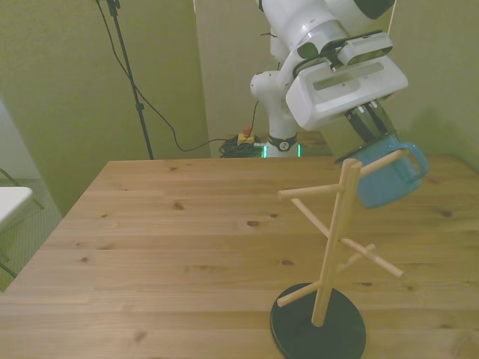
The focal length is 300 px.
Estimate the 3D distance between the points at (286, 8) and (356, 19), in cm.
12.5
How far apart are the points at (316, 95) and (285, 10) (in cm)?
15.3
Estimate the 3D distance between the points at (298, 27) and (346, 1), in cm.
10.1
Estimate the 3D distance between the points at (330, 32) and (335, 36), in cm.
0.9
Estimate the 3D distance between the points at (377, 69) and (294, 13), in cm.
15.2
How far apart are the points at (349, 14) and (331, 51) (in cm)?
10.9
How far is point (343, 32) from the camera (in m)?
0.429
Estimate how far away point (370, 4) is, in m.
0.464
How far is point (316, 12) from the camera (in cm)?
43.8
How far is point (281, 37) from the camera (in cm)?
48.0
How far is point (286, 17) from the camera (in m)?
0.452
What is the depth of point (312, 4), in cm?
44.0
